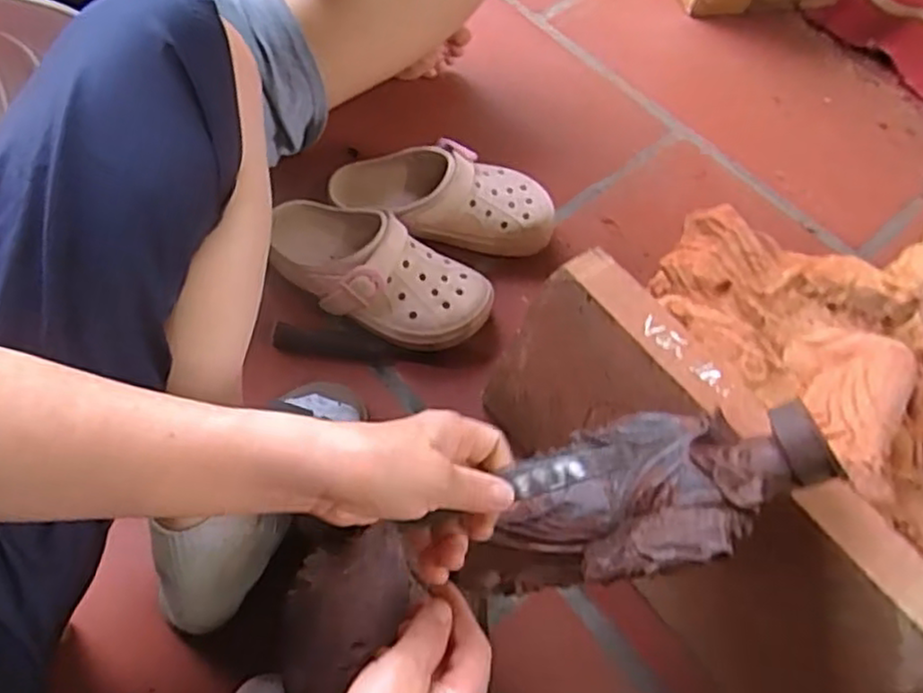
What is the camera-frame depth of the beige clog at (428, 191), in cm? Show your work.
Edges: (346, 164), (549, 244)
True size across the line of sight ≈ 23.8 cm
Size in the image = sqrt((549 - 346)^2 + (244 - 164)^2) = 218 px
Focal length ≈ 710 px
Distance = focal length * true size / size in the image = 710 * 23.8 / 218 = 77.5 cm
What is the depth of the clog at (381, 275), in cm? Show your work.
Edges: (272, 215), (485, 325)
True size across the line of sight ≈ 24.2 cm
Size in the image = sqrt((485 - 272)^2 + (325 - 215)^2) = 240 px
Distance = focal length * true size / size in the image = 710 * 24.2 / 240 = 71.6 cm
